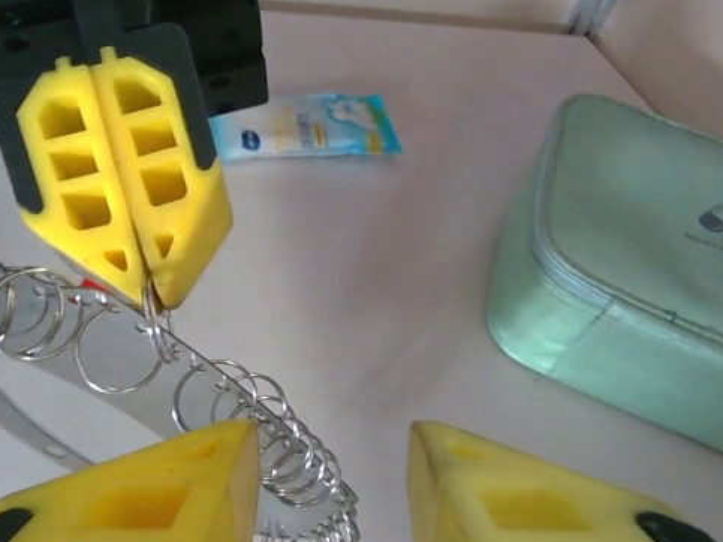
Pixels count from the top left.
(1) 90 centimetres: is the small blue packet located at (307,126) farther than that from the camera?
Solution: No
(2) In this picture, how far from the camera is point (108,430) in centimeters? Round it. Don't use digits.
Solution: Thirty-one centimetres
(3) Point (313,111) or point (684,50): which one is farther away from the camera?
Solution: Point (684,50)
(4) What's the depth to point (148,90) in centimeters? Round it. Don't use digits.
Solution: Fifteen centimetres
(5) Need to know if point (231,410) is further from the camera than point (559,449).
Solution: No
